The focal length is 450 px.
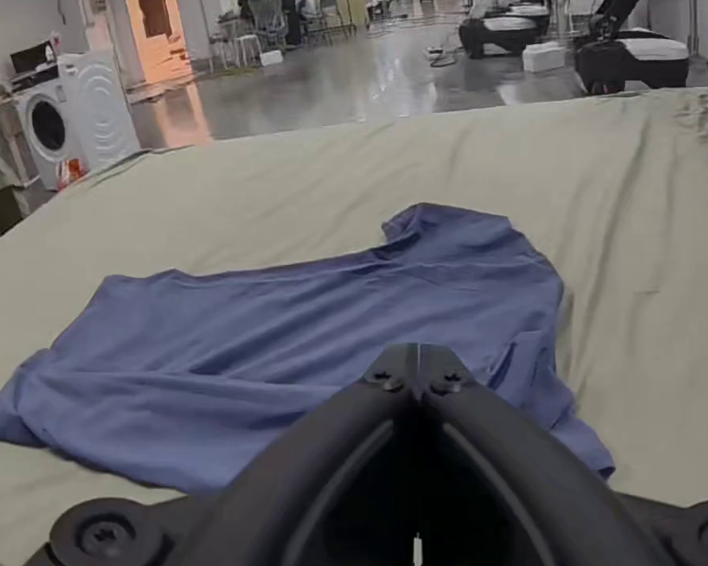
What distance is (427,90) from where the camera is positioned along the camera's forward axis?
10.068 feet

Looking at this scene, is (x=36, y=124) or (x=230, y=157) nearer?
(x=230, y=157)

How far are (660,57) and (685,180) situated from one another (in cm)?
203.5

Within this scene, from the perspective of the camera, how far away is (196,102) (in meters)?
4.61

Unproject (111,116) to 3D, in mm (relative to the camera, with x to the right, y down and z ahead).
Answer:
(-1741, -1044, 2769)

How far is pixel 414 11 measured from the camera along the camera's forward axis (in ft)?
20.75

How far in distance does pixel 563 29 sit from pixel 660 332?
394.2cm

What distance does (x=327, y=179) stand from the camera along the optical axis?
34.34 inches

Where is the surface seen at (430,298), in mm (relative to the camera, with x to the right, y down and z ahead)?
(85, 19, 506)

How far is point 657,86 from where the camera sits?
1982 mm

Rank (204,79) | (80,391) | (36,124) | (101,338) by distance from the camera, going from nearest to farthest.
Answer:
(80,391) → (101,338) → (36,124) → (204,79)

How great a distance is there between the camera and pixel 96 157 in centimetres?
267.4

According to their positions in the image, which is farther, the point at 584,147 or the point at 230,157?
the point at 230,157

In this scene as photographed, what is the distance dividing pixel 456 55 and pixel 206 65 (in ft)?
15.31

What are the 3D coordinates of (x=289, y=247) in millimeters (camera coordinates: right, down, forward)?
(-98, -51, 684)

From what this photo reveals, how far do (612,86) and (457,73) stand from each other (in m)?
1.54

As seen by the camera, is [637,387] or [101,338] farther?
[101,338]

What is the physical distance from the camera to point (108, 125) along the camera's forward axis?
108.38 inches

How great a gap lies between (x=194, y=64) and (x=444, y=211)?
7719 mm

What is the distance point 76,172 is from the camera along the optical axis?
101.60 inches

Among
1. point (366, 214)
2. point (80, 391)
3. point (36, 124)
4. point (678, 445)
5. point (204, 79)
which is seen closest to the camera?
point (678, 445)

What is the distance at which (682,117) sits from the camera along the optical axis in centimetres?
76.1

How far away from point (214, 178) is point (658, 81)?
239.4cm
